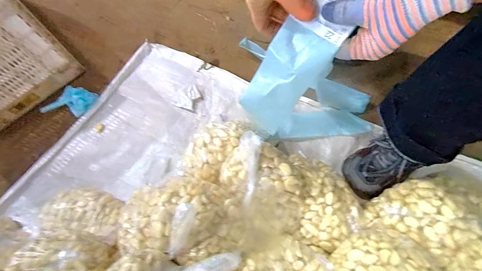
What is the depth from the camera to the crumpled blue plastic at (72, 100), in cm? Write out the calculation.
Opposite edges: (39, 111), (98, 95)
Real size across the line of sight ≈ 16.9 cm
Size in pixels = sqrt((98 - 39)^2 + (111 - 95)^2) = 61 px
Focal length ≈ 250 px
Distance = focal length * real size / size in pixels = 250 * 16.9 / 61 = 69.3 cm
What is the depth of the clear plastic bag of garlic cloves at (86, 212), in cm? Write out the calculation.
Opposite edges: (42, 206), (118, 219)
Real size across the line of sight ≈ 17.2 cm
Size in pixels = sqrt((118 - 42)^2 + (219 - 206)^2) = 77 px
Distance = focal length * real size / size in pixels = 250 * 17.2 / 77 = 55.8 cm
